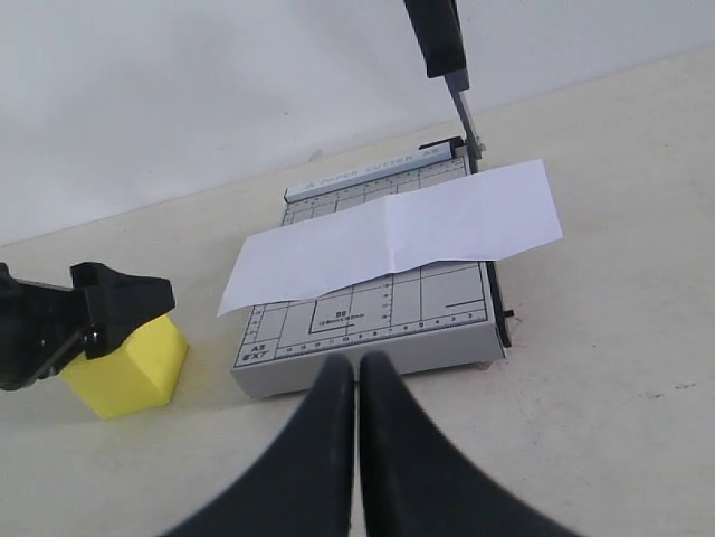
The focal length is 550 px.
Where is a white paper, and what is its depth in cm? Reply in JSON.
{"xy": [493, 215], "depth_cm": 39.5}
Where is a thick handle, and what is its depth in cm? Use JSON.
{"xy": [436, 19], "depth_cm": 26.5}
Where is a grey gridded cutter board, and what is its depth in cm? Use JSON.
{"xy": [428, 316], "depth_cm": 33.9}
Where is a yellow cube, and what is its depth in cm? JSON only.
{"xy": [132, 379], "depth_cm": 40.0}
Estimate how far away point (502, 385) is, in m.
0.327
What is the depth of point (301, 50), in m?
0.595
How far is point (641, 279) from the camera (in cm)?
35.1
